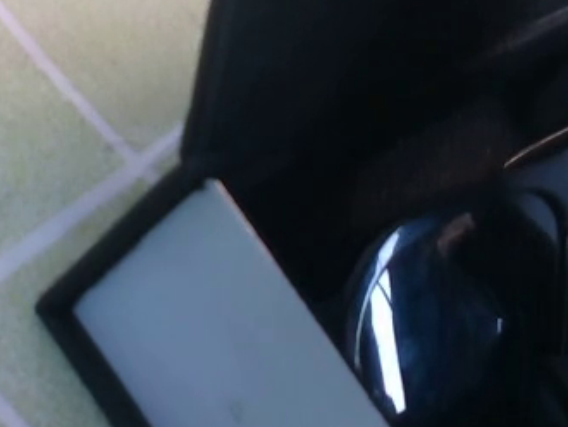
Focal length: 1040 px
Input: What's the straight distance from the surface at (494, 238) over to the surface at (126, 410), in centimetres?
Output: 6.2 cm
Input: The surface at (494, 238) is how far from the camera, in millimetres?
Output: 162 mm
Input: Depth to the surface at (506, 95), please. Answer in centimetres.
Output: 21.8 cm
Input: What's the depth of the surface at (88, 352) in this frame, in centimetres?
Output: 15.5 cm
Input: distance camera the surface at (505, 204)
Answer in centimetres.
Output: 16.6 cm
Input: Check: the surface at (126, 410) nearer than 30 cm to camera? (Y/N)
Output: Y
